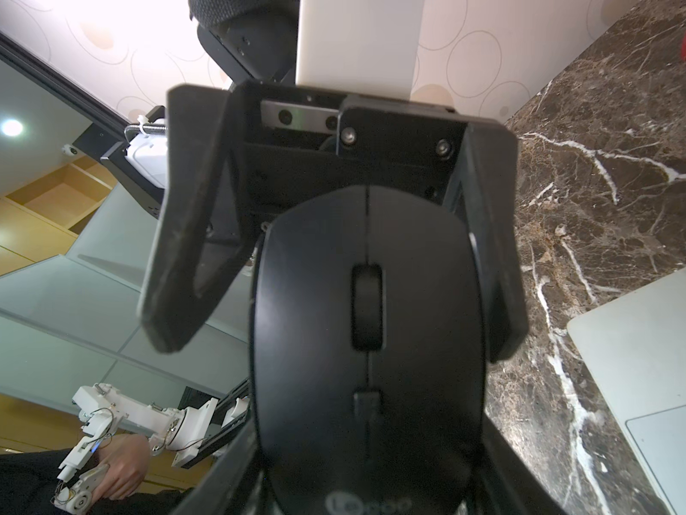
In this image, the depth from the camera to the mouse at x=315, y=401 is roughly seven centimetres.
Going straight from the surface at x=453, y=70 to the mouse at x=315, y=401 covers sixty-four centimetres.
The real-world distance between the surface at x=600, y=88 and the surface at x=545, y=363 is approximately thirty-eight centimetres.
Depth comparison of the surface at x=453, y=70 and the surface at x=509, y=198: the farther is the surface at x=453, y=70.
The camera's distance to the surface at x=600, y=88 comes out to thirty-seven centimetres.
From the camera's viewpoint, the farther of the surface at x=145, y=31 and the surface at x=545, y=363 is the surface at x=145, y=31.
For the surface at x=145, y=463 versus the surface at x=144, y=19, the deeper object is the surface at x=145, y=463.
